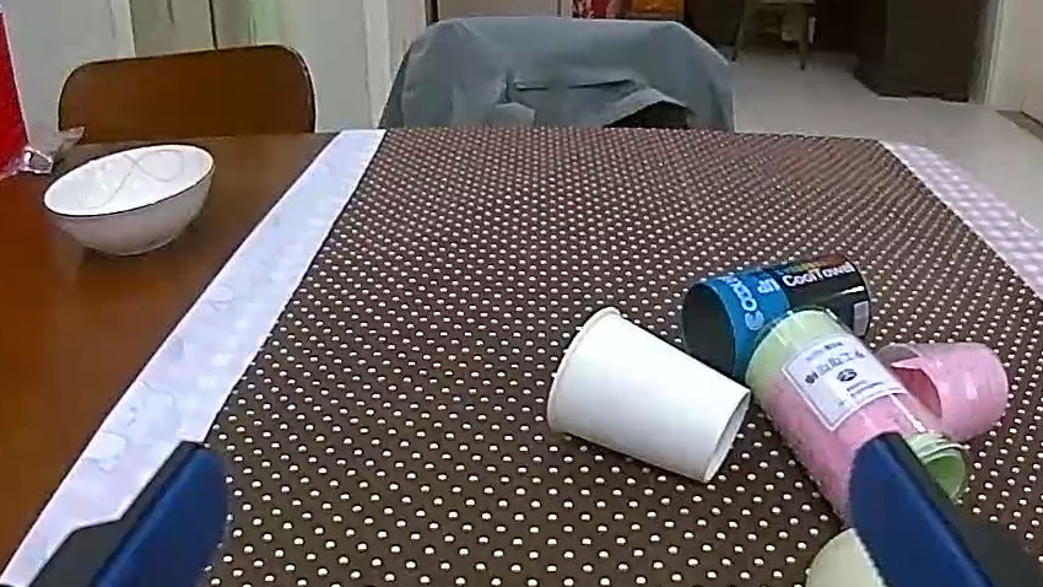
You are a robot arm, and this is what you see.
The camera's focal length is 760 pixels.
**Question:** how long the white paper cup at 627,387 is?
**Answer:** 3.7 in

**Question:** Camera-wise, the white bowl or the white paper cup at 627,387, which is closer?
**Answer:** The white paper cup

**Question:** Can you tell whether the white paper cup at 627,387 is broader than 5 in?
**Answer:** No

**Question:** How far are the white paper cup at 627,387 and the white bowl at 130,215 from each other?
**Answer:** 17.6 in

